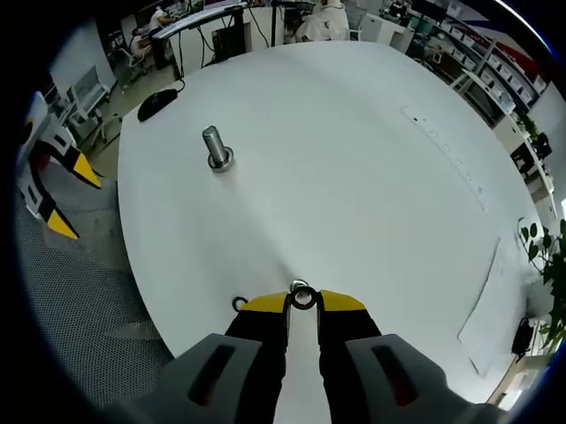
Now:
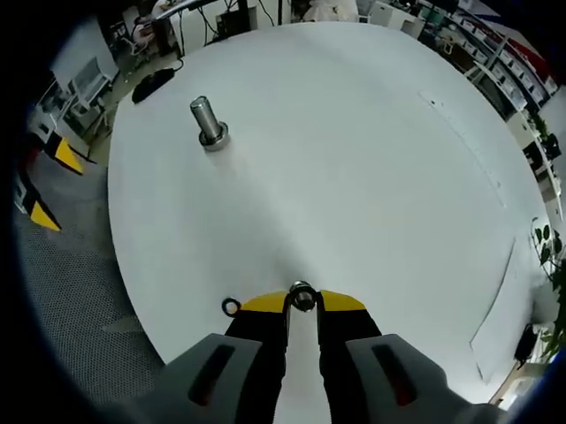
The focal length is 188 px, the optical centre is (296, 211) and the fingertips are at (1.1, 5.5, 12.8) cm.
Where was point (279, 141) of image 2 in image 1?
[276, 164]
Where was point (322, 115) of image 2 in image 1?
[313, 138]
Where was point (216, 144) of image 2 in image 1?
[223, 167]
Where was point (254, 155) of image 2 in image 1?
[255, 176]
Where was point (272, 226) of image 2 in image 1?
[273, 237]
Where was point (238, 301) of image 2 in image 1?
[246, 299]
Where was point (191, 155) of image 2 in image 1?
[198, 174]
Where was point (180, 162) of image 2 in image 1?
[190, 180]
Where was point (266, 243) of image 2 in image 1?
[268, 250]
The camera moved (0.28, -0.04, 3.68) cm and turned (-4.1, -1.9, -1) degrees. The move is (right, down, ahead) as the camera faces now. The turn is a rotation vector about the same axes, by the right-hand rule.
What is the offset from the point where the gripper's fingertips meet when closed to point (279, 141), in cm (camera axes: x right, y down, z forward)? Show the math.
Same point in image 1: (276, 164)
Lens distortion: small
Without the rotation = (276, 164) rotated by (4.1, 1.9, 1) degrees = (283, 149)
Shift in y = 149 - 141 = 8 px, too small to triangulate
Depth by eye: about 20.1 cm
Right of the camera: about -2.0 cm
Down from the camera: about -7.8 cm
From the fingertips = (right, down, depth) - fingertips = (-2.0, -7.8, 20.1) - (1.1, 5.5, 12.8) = (-3.1, -13.3, 7.3) cm
Between the fingers? no
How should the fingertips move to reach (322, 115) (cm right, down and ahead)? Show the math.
Same point in image 1: (313, 138)
Lens distortion: small
Without the rotation = (313, 138) rotated by (4.1, 1.9, 1) degrees = (321, 122)
Shift in y = 122 - 115 = 7 px, too small to triangulate
Depth by eye: about 21.7 cm
Right of the camera: about 3.3 cm
Down from the camera: about -12.3 cm
From the fingertips = (right, down, depth) - fingertips = (3.3, -12.3, 21.7) - (1.1, 5.5, 12.8) = (2.2, -17.8, 8.9) cm
Between the fingers? no
